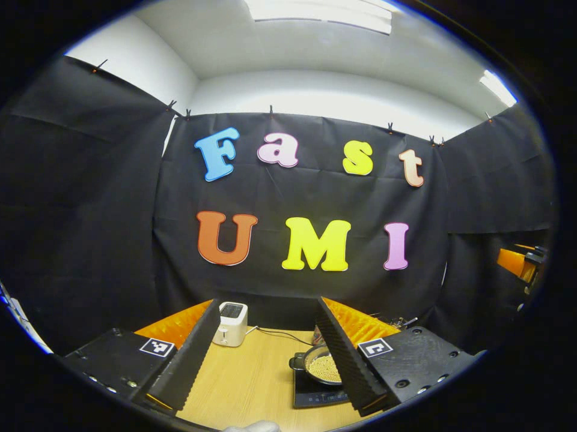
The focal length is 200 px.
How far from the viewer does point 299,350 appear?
0.583 m

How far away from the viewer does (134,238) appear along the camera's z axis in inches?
26.88

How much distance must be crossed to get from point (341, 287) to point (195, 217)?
0.831m

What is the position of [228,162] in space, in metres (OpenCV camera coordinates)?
(-0.301, -0.311, 0.904)

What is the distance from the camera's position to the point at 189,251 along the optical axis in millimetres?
843

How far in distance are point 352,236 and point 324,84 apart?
142.0cm

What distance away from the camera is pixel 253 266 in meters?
0.868

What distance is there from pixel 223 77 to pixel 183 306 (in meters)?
2.082

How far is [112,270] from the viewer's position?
0.529 metres

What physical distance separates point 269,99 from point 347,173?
914 millimetres

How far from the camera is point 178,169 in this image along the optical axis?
0.878 meters

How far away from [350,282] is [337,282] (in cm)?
7.3

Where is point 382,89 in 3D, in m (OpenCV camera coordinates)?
(0.929, -1.366, 1.281)

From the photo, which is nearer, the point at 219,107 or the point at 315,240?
the point at 315,240

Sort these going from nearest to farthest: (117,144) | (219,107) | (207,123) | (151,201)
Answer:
(117,144) → (151,201) → (207,123) → (219,107)

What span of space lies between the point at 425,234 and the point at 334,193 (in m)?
0.579

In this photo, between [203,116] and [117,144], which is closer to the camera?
[117,144]

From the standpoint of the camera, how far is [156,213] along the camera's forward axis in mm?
842

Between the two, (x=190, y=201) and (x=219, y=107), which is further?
(x=219, y=107)

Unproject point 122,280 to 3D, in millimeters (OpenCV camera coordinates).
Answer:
(-735, 329, 572)

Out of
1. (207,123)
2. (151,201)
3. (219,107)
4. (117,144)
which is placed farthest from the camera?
(219,107)

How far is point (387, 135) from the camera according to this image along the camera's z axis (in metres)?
1.008

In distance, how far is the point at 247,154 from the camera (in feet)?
3.005
